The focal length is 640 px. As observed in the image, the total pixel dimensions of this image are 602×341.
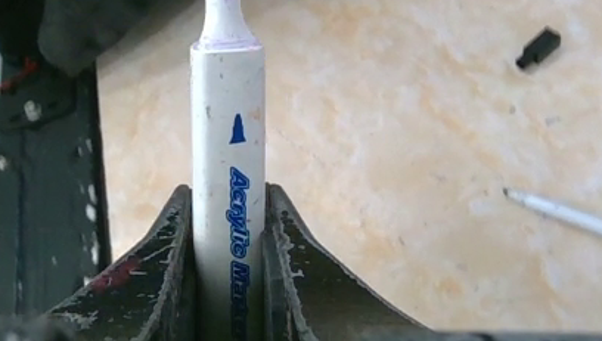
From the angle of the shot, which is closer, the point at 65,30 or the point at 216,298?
the point at 216,298

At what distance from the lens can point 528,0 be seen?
0.472 meters

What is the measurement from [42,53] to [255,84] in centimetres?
50.0

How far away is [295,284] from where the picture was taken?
0.301ft

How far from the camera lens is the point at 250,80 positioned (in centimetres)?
10.4

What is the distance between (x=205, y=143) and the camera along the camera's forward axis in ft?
0.345

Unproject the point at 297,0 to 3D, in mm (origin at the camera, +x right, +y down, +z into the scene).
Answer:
(-4, -142, 525)

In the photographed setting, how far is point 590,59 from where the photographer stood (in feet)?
1.437

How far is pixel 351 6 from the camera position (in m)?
0.508

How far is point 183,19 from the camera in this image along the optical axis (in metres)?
0.543

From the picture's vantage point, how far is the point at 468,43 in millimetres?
466

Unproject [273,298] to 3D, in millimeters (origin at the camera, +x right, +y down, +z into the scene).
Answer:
(-4, 18, 92)

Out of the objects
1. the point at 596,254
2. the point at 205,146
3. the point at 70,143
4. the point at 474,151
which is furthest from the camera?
the point at 70,143

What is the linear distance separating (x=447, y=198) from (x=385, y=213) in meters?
0.040

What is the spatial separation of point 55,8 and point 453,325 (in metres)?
0.364

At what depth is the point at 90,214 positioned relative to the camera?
0.465 metres

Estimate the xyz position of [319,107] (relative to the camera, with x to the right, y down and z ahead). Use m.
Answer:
(0.013, -0.047, 0.469)

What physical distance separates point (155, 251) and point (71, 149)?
0.430 meters

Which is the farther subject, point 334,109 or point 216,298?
point 334,109

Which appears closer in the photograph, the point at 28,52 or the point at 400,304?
the point at 400,304

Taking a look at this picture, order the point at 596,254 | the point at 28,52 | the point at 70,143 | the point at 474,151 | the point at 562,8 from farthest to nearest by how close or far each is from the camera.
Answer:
the point at 28,52
the point at 70,143
the point at 562,8
the point at 474,151
the point at 596,254

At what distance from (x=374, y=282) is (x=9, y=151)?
31.4cm
